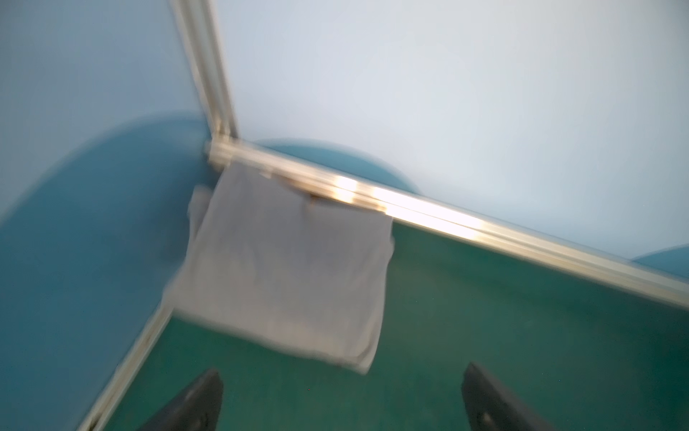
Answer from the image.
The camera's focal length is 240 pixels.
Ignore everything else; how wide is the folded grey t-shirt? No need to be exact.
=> 26 centimeters
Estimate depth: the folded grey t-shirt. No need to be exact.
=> 31 centimeters
